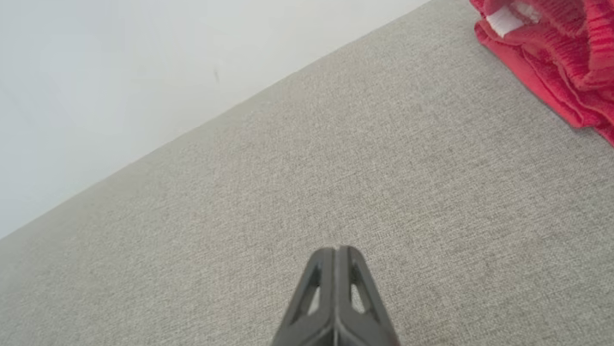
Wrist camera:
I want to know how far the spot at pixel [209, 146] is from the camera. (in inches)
Maybe 15.5 in.
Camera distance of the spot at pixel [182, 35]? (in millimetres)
Depth: 624 mm.
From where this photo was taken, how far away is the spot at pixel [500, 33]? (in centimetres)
Around 24.4 cm.
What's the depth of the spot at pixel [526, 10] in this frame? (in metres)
The spot at pixel [526, 10] sits about 0.230 m away.
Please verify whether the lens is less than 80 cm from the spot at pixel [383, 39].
Yep
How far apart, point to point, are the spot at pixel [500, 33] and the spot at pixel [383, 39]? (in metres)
Somewhere around 0.157 m.
